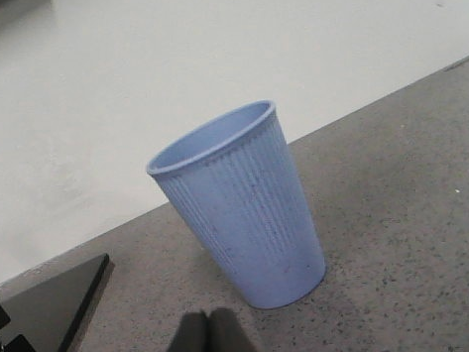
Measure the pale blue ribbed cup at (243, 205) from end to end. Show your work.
Actual size ~ 12.3 cm
Edges: (204, 125), (292, 302)
Apparent size = sqrt((292 - 204)**2 + (302 - 125)**2) = 198 px
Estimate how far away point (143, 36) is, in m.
0.540
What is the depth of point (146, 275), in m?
0.428
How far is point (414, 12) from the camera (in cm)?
52.3
